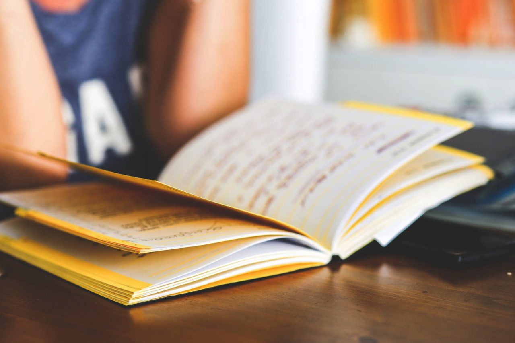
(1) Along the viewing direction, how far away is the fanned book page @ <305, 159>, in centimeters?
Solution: 43.4 cm
